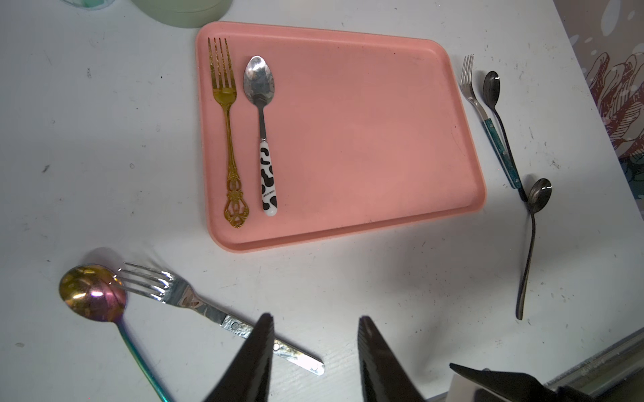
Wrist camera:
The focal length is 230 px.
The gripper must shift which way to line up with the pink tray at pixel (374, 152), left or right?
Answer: right
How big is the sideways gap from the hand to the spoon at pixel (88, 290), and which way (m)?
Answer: left by 0.194
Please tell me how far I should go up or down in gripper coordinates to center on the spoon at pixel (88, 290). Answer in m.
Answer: down by 0.064
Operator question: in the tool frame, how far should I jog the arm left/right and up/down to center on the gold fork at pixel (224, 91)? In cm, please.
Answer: left by 11.2 and up by 7.1
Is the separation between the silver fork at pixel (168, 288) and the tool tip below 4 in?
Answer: nope
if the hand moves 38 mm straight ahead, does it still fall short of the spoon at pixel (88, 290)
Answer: yep
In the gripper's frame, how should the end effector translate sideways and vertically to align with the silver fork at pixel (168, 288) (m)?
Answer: left by 0.147 and down by 0.088
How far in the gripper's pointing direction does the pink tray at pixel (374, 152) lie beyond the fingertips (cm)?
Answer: 24.1
